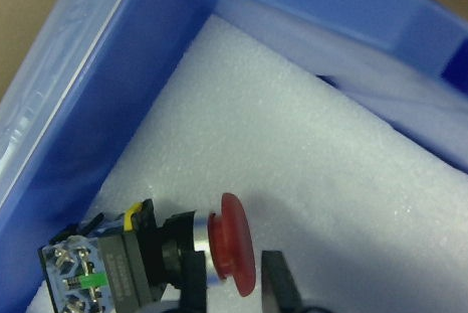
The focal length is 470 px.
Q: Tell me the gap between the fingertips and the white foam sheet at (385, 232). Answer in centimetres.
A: 7.6 centimeters
